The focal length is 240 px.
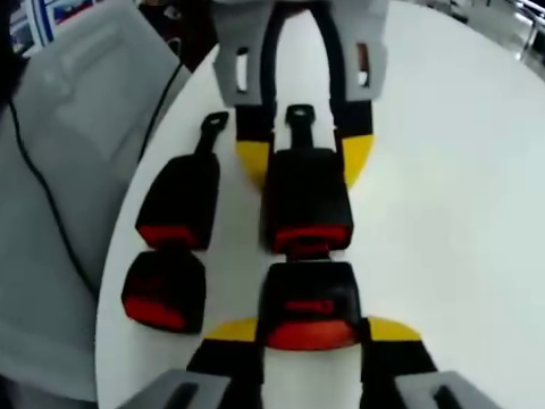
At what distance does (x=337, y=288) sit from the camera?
112mm

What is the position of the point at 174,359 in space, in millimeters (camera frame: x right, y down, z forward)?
(-66, 96, 121)

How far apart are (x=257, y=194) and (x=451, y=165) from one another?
0.589ft

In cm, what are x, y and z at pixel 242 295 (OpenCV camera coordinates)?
(-2.0, 5.6, 14.1)

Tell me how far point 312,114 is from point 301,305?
0.177 meters

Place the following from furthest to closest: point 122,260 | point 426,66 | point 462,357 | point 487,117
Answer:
1. point 426,66
2. point 487,117
3. point 122,260
4. point 462,357

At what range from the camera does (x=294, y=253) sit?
136mm

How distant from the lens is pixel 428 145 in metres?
0.192

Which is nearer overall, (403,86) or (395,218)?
(395,218)

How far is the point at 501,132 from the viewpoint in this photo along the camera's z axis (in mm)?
200

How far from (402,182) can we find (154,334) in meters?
0.217

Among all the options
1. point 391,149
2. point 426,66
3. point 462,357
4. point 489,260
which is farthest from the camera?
point 426,66

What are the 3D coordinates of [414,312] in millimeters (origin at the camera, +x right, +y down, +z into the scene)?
(86, 67, 118)

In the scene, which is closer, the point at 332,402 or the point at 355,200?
the point at 332,402

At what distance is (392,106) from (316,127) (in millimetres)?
101

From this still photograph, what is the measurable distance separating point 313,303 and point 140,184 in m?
0.190

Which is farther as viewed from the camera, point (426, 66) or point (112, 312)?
point (426, 66)

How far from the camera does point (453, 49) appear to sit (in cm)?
38.2

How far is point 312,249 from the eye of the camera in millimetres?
135

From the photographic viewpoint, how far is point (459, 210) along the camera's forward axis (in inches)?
5.94

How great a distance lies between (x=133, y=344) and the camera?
12.7 centimetres

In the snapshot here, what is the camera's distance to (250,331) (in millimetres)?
94

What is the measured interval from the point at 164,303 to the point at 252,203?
0.311 ft
